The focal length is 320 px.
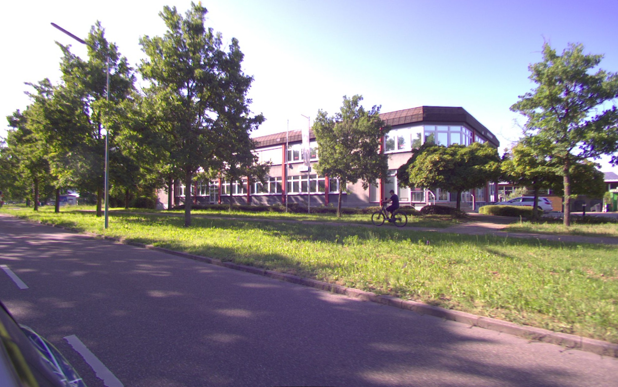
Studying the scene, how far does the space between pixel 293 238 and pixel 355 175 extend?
11346mm

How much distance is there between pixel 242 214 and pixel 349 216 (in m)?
9.72

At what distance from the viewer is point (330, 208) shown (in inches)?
1059

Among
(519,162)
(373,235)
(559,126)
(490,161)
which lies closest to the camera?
(373,235)

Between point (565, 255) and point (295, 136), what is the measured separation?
28.6m

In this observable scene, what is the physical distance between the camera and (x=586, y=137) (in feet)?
41.4

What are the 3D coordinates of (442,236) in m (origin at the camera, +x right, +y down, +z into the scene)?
(4.81, 1.48, 11.15)

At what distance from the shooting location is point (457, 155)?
18.0 meters

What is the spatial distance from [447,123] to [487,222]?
11493mm

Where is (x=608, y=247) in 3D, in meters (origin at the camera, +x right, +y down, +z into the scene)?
(8.33, 1.46, 8.77)

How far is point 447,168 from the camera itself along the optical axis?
55.7 feet

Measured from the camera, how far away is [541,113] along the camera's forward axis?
15.1 meters

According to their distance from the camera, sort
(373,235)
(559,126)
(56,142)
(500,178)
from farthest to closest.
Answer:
1. (56,142)
2. (500,178)
3. (559,126)
4. (373,235)

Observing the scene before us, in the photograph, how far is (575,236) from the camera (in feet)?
37.7

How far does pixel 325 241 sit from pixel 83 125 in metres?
18.8

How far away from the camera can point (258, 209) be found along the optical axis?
31.3 m

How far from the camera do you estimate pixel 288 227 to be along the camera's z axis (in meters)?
15.1

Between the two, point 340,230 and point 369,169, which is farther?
point 369,169

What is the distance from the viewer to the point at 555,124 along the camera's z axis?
43.4 ft

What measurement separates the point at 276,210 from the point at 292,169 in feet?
23.3

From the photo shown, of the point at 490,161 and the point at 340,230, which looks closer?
the point at 340,230

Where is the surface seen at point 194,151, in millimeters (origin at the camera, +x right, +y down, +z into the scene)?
(-4890, -1788, 14291)

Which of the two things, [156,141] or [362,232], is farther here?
[156,141]
